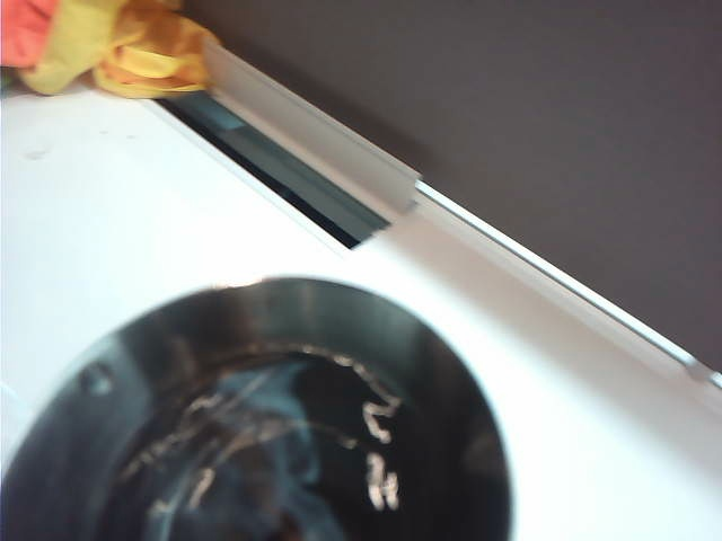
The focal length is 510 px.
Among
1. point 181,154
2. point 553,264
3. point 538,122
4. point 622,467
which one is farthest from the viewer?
point 181,154

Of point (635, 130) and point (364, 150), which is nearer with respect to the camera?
point (635, 130)

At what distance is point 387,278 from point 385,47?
23.9 centimetres

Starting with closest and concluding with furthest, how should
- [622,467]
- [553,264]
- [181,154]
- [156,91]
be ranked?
1. [622,467]
2. [553,264]
3. [181,154]
4. [156,91]

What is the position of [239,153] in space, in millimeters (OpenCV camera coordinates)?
(-151, -136, 607)

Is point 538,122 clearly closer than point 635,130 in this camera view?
No

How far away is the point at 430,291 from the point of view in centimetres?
49.9

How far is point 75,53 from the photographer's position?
584 mm

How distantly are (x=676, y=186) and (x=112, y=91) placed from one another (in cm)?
63.5

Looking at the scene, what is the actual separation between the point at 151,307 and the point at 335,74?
0.334 m

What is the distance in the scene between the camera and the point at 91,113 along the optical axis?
617 millimetres

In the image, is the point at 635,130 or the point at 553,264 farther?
the point at 553,264

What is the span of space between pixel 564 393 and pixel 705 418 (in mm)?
126

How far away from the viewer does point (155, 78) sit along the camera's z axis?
0.639m

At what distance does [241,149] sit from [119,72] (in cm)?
18.0

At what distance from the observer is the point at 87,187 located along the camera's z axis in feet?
1.719

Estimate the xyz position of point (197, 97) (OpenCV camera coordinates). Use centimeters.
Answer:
(-22.4, -22.7, 68.1)

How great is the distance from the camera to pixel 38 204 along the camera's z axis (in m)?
0.497

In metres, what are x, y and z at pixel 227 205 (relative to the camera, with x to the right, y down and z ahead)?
(-0.147, -0.067, 0.540)

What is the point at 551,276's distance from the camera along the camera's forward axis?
53.5 cm

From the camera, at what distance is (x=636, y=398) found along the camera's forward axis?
0.448 meters

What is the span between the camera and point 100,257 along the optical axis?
0.463 m

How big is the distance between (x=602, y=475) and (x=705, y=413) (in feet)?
0.433
